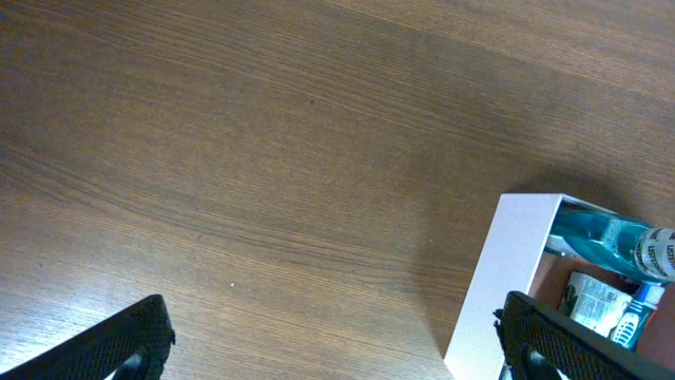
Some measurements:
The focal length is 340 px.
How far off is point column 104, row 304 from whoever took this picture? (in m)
0.348
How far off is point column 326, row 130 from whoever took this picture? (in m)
0.361
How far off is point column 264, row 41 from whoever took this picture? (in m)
0.360
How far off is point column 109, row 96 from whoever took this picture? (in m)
0.352
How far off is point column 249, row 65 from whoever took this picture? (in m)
0.359
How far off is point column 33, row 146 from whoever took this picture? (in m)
0.348
